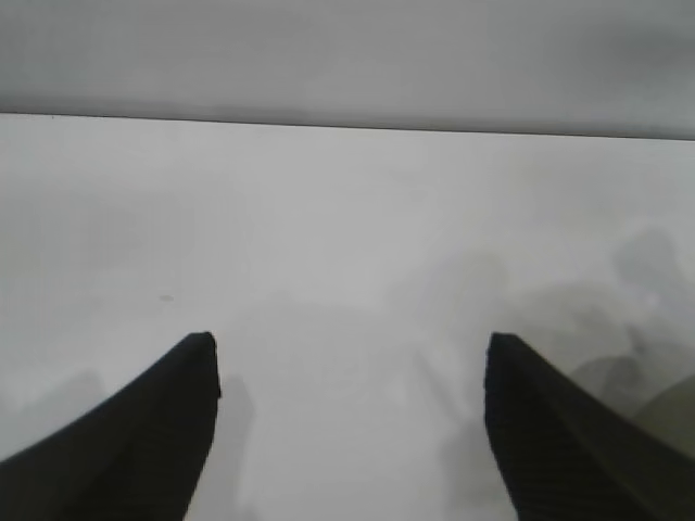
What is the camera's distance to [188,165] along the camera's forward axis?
0.283 metres

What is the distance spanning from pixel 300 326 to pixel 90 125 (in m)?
0.138

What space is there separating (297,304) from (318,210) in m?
0.059

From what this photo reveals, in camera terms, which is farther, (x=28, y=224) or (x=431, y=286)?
(x=431, y=286)

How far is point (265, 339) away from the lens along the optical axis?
26.6cm

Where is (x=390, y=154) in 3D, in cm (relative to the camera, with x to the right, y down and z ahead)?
(2.3, -5.9, 36.2)

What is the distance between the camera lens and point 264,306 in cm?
27.2

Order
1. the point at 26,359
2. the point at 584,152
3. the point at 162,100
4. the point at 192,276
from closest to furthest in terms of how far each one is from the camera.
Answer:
1. the point at 26,359
2. the point at 192,276
3. the point at 162,100
4. the point at 584,152

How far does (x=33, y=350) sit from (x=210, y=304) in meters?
0.072

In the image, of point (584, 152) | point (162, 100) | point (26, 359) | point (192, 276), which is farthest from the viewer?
point (584, 152)

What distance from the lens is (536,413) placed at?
95 mm

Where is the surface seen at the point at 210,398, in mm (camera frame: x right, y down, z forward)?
(-30, 32, 115)

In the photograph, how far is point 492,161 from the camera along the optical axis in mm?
413

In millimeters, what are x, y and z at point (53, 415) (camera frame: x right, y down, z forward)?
(-113, 64, 212)

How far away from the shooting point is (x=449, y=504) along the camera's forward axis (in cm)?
27.9

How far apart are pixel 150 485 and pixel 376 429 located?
0.202 m

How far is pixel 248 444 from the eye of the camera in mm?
243

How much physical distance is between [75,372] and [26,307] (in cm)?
3.2

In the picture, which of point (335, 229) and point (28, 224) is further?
point (335, 229)

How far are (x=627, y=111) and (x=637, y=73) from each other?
2.25 inches

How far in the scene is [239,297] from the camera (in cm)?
26.8

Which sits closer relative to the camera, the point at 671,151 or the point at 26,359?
the point at 26,359

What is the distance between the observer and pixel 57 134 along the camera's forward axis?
0.257 meters
